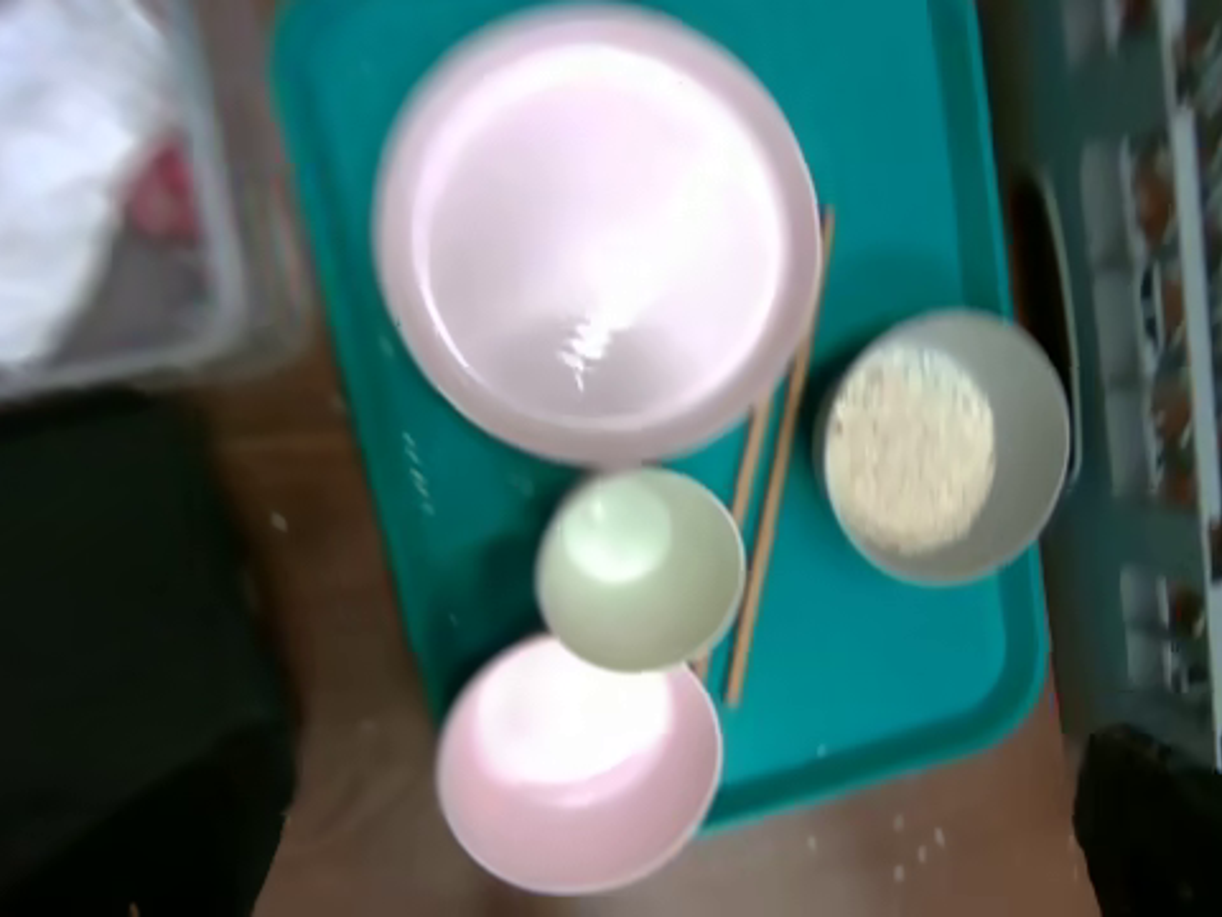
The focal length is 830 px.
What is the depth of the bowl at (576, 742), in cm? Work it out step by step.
Actual size ≈ 11.9 cm
Edges: (440, 742), (708, 802)
Apparent size = √((708 - 440)² + (802 - 742)²) = 275 px
Distance from the camera = focal length × actual size / apparent size = 830 × 11.9 / 275 = 35.9 cm
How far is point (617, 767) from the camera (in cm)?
39.1
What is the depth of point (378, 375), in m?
0.351
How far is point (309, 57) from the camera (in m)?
0.325
